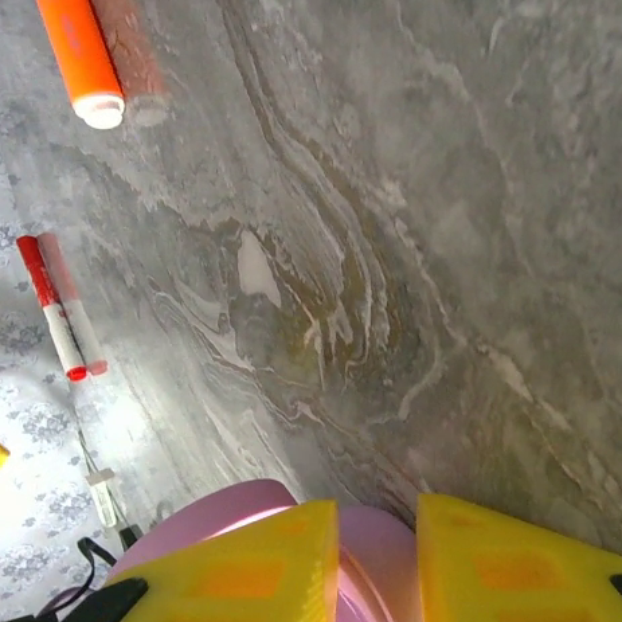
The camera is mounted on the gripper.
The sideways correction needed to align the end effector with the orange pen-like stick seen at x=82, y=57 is 3.7 in left.
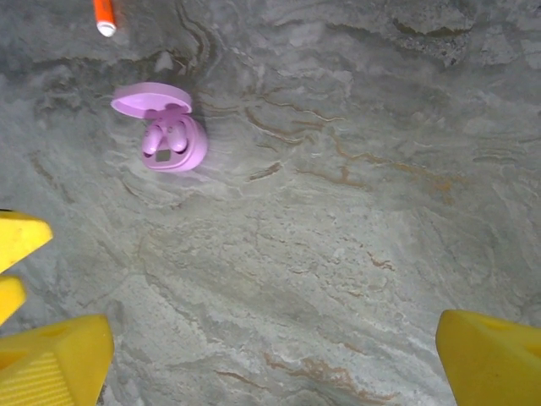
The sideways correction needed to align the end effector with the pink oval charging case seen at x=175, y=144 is 2.6 in left.
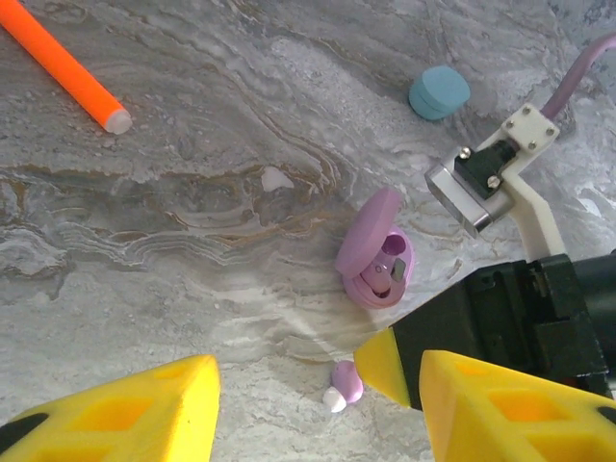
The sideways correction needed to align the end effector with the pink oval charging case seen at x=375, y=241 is 1.2 in right.
